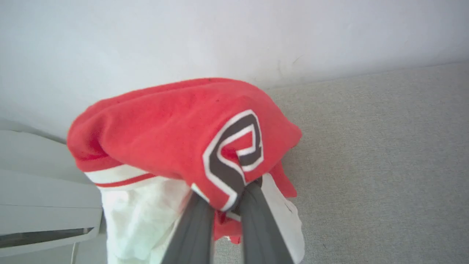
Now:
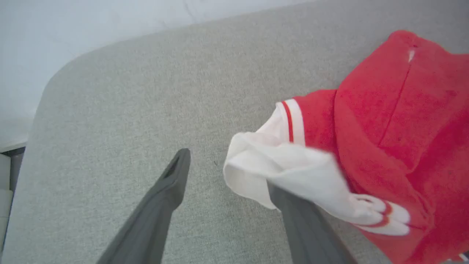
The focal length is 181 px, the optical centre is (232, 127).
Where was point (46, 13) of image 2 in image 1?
[177, 64]
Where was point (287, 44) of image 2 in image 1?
[391, 149]
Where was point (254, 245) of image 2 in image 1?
out of view
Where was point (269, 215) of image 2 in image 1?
out of view
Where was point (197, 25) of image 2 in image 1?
[306, 102]
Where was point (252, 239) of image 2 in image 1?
out of view
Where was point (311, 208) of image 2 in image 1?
on the gripper
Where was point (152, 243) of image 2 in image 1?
on the gripper
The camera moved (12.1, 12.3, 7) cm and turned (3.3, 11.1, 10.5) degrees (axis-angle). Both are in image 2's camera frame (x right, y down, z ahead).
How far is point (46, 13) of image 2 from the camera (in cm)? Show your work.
Match in image 1: (177, 64)
Lens distortion: too large to triangulate
Depth ≈ 30.6 cm
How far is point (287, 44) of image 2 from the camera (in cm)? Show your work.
Match in image 1: (391, 149)
Lens distortion: too large to triangulate
Depth ≈ 24.4 cm
